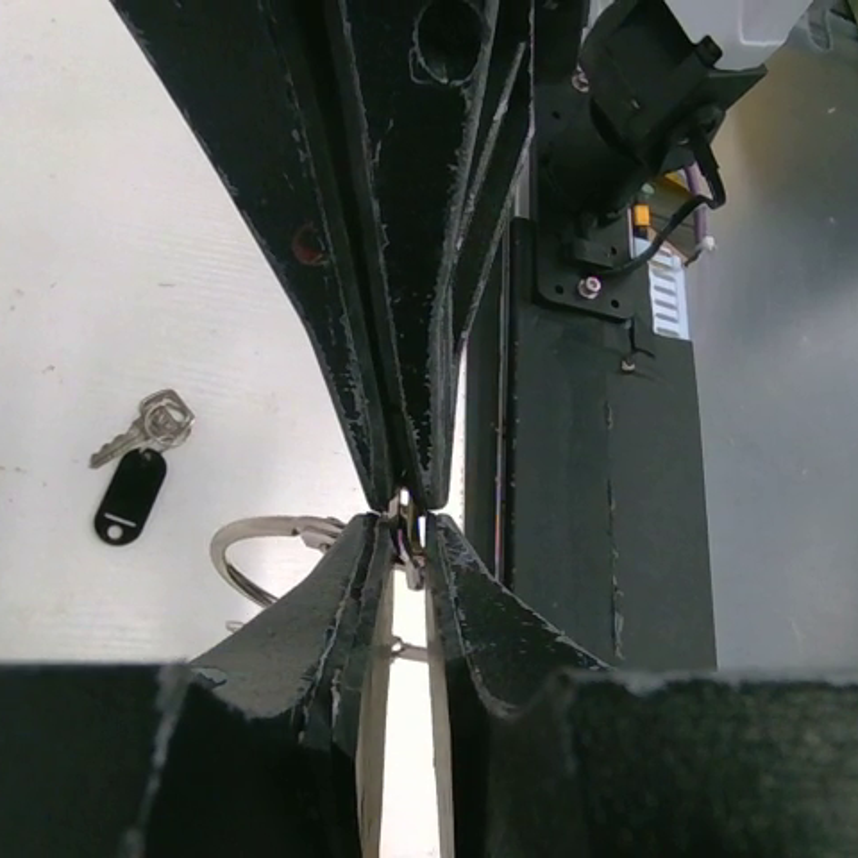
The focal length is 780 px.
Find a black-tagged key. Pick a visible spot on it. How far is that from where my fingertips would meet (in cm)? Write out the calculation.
Where the fingertips would meet: at (407, 531), depth: about 14.9 cm
Black-tagged key: at (140, 474), depth: about 36.2 cm
Forward = object depth - fingertip depth = 36.2 - 14.9 = 21.3 cm
Right of the fingertips: about -12.7 cm
Down from the fingertips: about 0.0 cm
Total distance = sqrt(forward^2 + right^2 + down^2) = sqrt(21.3^2 + (-12.7)^2 + 0.0^2) = 24.8 cm
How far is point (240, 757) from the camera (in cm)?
4.0
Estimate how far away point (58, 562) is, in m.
0.341
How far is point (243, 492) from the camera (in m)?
0.379
